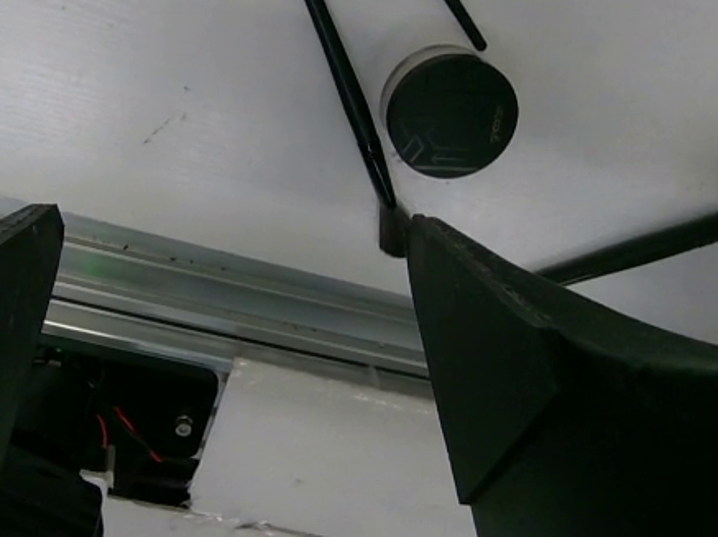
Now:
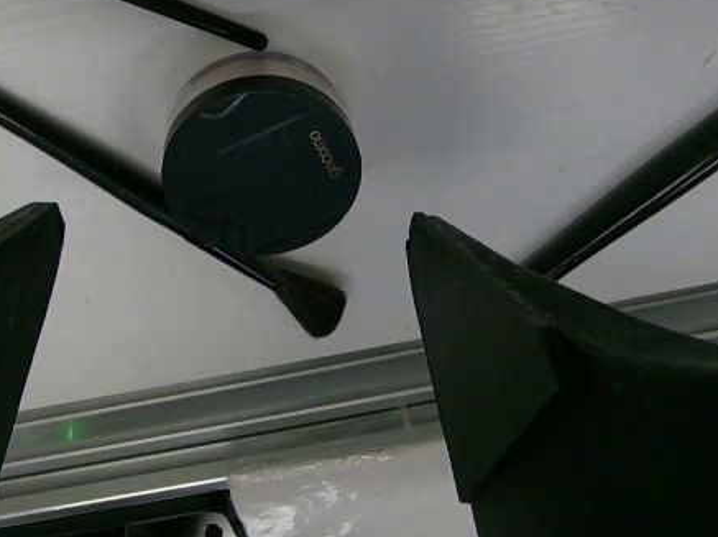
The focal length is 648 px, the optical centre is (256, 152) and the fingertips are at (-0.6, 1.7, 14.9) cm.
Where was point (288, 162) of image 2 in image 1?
[475, 119]
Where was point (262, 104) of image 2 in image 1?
[485, 76]
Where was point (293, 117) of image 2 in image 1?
[496, 92]
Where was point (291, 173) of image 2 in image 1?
[472, 126]
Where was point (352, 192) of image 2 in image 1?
[493, 157]
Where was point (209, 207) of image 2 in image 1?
[417, 124]
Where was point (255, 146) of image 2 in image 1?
[465, 99]
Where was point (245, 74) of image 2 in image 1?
[476, 57]
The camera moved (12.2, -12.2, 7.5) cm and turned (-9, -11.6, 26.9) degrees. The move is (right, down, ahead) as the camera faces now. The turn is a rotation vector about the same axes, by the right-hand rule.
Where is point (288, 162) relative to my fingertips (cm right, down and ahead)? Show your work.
In image 1: (475, 119)
Lens distortion: small
Without the rotation = (475, 119) rotated by (9, 11.6, -26.9) degrees = (569, -131)
Disparity in y = -131 - 162 = -293 px
Pixels from centre = -131 - 152 = -283 px
Depth = (focal length · move down - pixels from centre · move ahead) / disparity = (648 · (-12.2) - (-283) · 7.5) / (-293) = (-7905.6 - (-2122.5)) / (-293) = -5783.1 / (-293) = 19.7 cm
Right of the camera = (x - centre x) · depth / focal length = (288 - 256) · 19.7 / 648 = 1.0 cm
Down from the camera = (y - centre y) · depth / focal length = (162 - 152) · 19.7 / 648 = 0.3 cm
Offset = (right, down, depth) - fingertips = (1.0, 0.3, 19.7) - (-0.6, 1.7, 14.9) = (1.6, -1.4, 4.8) cm
Between the fingers? no
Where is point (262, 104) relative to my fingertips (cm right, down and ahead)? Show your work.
In image 1: (485, 76)
Lens distortion: small
Without the rotation = (485, 76) rotated by (9, 11.6, -26.9) degrees = (560, -183)
Disparity in x = 560 - 262 = 298 px
Pixels from centre = 560 - 256 = 304 px
Depth = (focal length · move right - pixels from centre · move ahead) / disparity = (648 · 12.2 - 304 · 7.5) / 298 = (7905.6 - 2280) / 298 = 5625.6 / 298 = 18.9 cm
Right of the camera = (x - centre x) · depth / focal length = (262 - 256) · 18.9 / 648 = 0.2 cm
Down from the camera = (y - centre y) · depth / focal length = (104 - 152) · 18.9 / 648 = -1.4 cm
Offset = (right, down, depth) - fingertips = (0.2, -1.4, 18.9) - (-0.6, 1.7, 14.9) = (0.8, -3.1, 4.0) cm
Between the fingers? no
